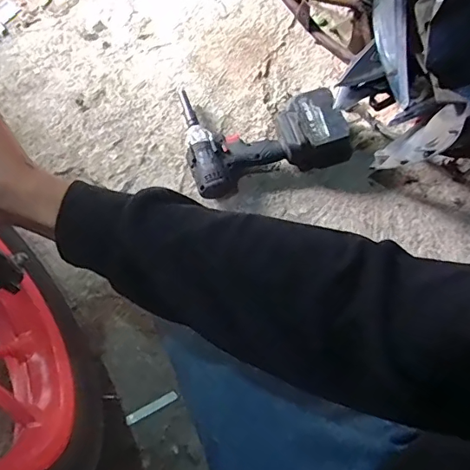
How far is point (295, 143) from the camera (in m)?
0.79
